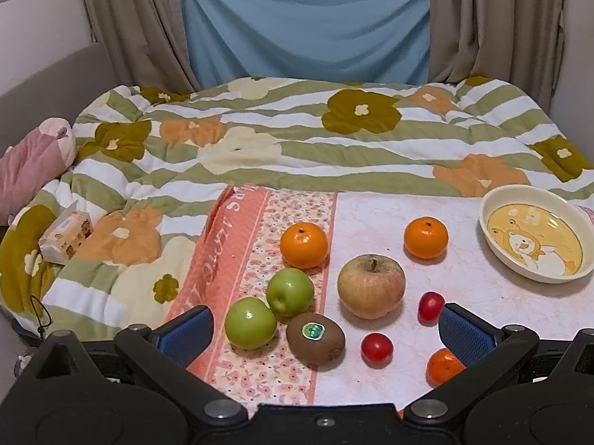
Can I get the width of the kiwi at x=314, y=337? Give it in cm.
6.0cm.
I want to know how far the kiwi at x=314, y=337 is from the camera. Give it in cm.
33.2cm.
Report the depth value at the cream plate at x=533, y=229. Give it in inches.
18.5in.
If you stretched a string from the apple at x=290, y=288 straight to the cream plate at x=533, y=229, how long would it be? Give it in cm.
37.4cm.
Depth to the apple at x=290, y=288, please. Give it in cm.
37.0cm.
